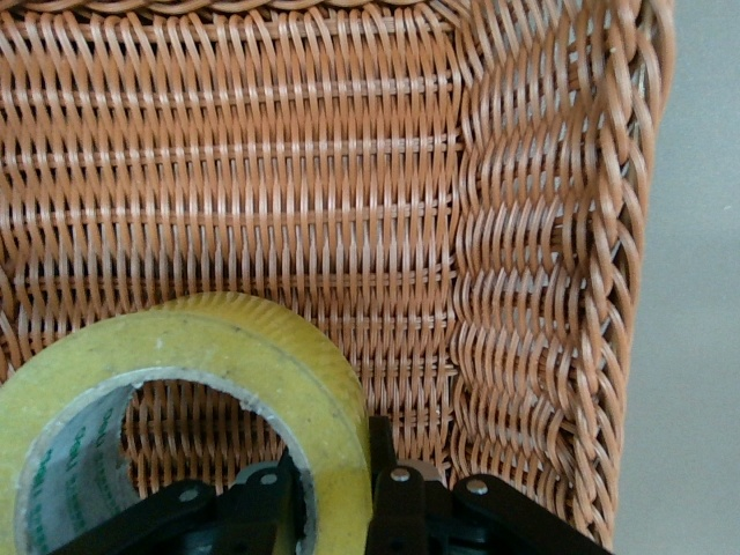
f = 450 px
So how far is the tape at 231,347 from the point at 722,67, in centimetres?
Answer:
20.9 centimeters
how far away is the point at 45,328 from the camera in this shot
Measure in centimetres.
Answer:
17.2 centimeters
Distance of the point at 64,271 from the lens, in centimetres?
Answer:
16.9 centimeters
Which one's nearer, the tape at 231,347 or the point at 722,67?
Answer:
the tape at 231,347
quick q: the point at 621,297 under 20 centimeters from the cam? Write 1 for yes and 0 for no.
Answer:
1
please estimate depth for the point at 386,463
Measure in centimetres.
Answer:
12.8 centimeters
